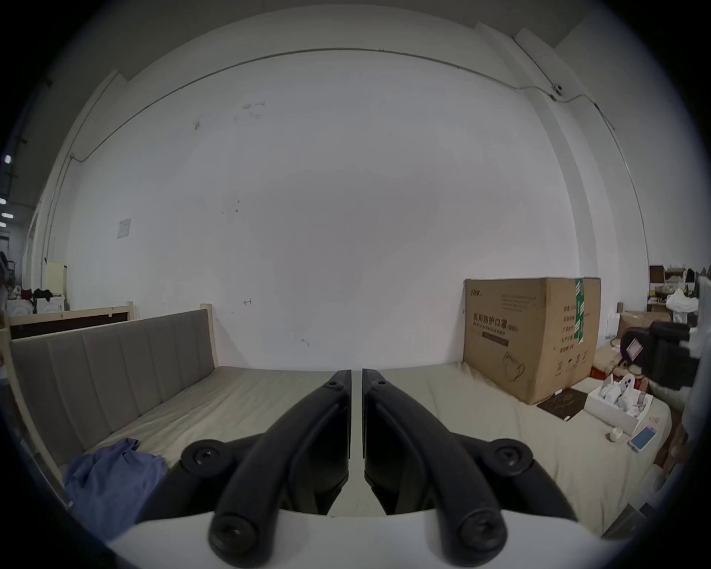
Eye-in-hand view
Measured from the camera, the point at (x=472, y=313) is 105.6 centimetres away.
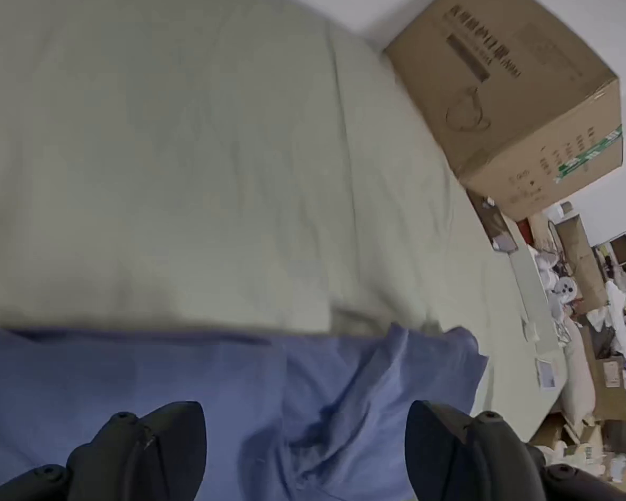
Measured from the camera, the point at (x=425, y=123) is 72.6 centimetres away.
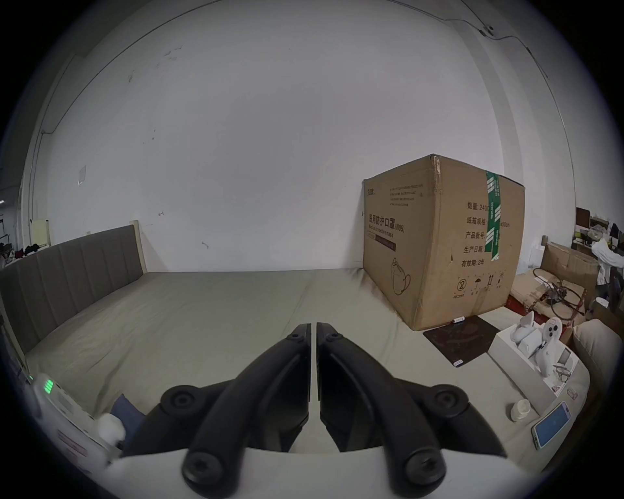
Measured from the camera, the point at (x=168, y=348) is 36.4 centimetres away.
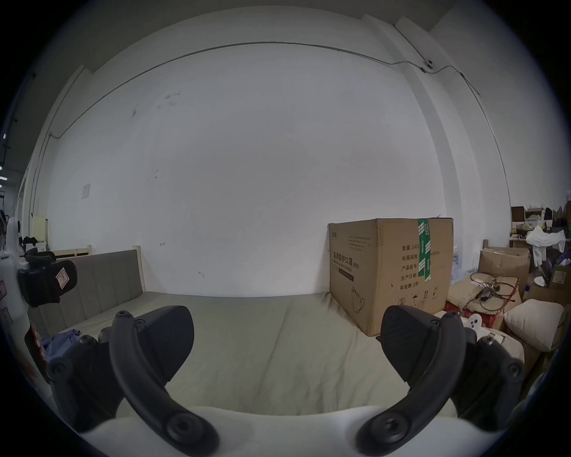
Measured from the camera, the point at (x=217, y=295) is 109.6 centimetres away.
